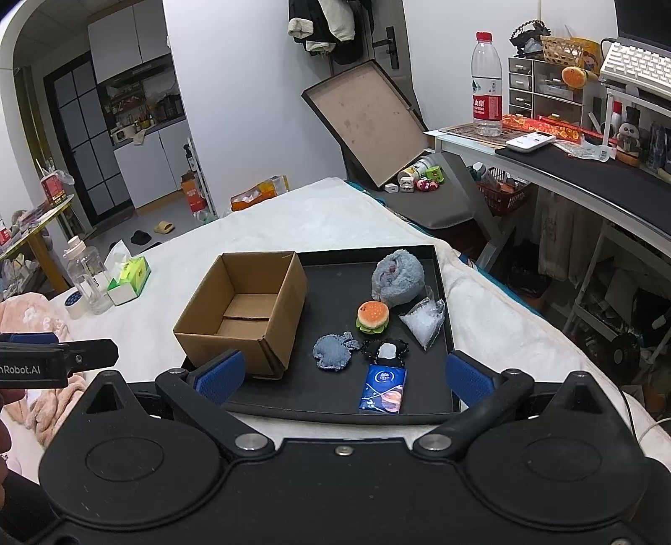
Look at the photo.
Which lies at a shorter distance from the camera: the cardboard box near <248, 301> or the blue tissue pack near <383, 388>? The blue tissue pack.
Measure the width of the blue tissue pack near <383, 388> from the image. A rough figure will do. Approximately 5 centimeters.
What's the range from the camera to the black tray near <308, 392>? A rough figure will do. The camera is 42 centimeters from the black tray near <308, 392>.
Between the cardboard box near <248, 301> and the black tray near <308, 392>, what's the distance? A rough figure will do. Somewhere around 24 centimeters.
